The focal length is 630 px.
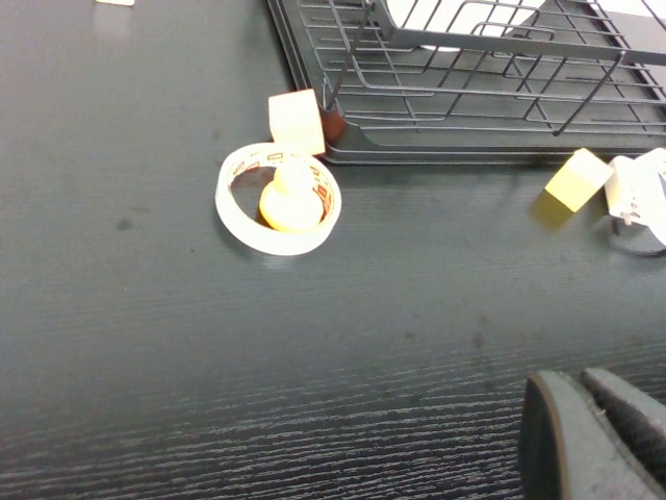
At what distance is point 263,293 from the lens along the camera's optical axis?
0.434m

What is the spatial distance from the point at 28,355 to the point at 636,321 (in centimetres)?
45.7

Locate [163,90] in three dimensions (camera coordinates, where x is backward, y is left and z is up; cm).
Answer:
(-52.2, 13.6, 13.9)

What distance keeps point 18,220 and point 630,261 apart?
499 mm

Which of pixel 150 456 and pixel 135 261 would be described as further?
pixel 135 261

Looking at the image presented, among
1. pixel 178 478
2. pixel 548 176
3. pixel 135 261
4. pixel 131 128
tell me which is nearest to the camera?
pixel 178 478

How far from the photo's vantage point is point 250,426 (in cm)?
37.7

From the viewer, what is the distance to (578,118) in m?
0.641

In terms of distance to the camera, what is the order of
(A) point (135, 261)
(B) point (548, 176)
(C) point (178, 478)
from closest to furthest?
(C) point (178, 478), (A) point (135, 261), (B) point (548, 176)

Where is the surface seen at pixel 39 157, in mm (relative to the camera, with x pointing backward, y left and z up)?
(-444, 203, 71)

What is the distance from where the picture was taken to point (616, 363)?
49.2cm

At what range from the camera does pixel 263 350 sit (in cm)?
40.8

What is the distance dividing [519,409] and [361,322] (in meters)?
0.126

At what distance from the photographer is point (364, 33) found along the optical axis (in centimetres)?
62.1

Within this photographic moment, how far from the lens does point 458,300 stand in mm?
483

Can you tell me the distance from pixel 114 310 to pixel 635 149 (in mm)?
528

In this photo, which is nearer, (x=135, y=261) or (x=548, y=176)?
(x=135, y=261)

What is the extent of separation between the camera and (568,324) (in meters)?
0.502

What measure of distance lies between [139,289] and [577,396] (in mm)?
349

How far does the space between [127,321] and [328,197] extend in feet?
0.589

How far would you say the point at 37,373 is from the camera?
1.176 ft

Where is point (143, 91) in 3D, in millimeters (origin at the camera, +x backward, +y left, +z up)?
(-514, 151, 136)

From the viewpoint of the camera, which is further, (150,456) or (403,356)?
(403,356)
